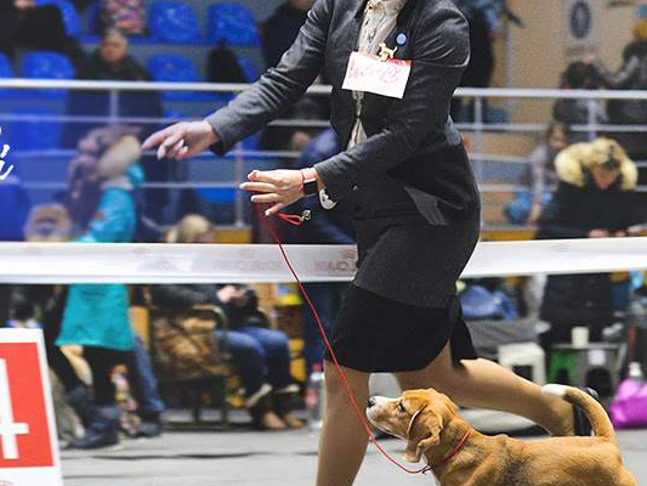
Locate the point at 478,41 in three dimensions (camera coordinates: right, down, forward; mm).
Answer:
(1114, -1441, 14892)

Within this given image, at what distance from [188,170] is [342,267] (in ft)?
19.8

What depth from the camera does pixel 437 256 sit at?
16.4 feet

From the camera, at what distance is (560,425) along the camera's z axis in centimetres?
526

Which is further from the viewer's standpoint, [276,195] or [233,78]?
[233,78]

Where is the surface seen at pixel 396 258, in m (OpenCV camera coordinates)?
(0.17, 0.04, 4.99)

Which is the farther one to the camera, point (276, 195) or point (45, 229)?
point (45, 229)

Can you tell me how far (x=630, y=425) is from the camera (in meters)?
11.3

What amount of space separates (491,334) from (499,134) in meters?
4.06

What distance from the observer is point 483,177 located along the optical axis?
1433 centimetres

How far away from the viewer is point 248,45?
15910 millimetres

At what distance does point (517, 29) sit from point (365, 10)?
44.3ft

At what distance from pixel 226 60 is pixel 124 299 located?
15.8 ft

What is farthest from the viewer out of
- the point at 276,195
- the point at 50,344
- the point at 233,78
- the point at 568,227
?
the point at 233,78

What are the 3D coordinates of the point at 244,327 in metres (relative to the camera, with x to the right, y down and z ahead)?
(-0.44, 0.47, 11.59)

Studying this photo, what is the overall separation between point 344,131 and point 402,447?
477 centimetres

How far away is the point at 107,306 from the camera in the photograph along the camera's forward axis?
10.1 meters

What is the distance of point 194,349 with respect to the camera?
11306 mm

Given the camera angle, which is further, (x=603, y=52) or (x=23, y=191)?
(x=603, y=52)

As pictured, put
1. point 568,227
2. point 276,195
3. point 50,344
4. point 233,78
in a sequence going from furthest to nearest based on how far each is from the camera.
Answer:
1. point 233,78
2. point 568,227
3. point 50,344
4. point 276,195

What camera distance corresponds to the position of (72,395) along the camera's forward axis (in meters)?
10.7

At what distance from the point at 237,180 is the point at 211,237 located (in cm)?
92

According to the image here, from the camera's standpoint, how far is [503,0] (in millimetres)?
16874
